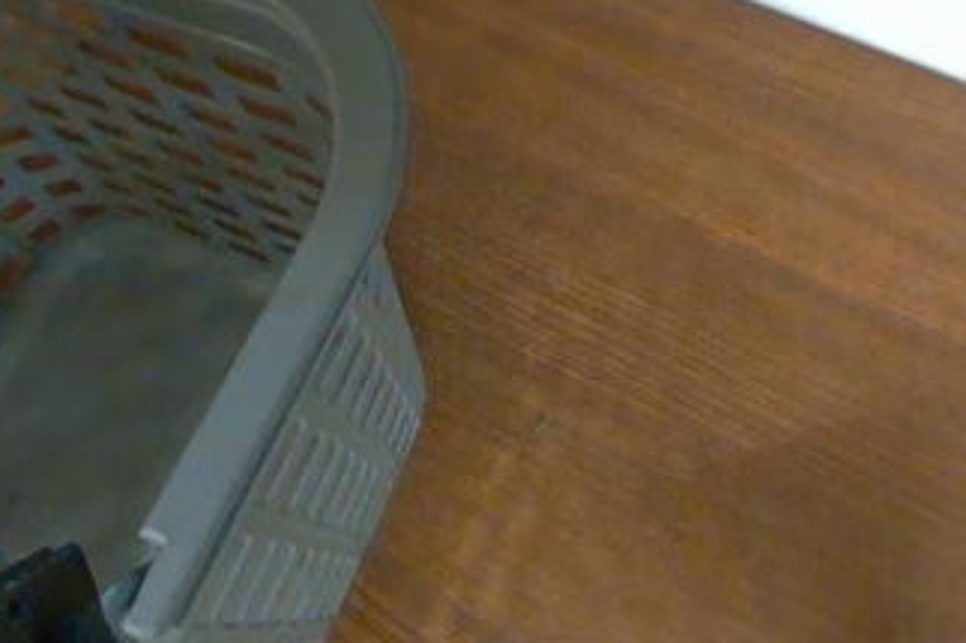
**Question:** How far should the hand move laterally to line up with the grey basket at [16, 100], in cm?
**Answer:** 25.6 centimetres to the left to line up with the grey basket at [16, 100].

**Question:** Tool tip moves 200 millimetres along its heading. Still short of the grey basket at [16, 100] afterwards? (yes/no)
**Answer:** Yes

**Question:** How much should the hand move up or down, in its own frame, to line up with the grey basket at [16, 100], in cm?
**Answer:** For the arm to point straight at the grey basket at [16, 100], its up/down shift in gripper coordinates is 5.7 centimetres down.

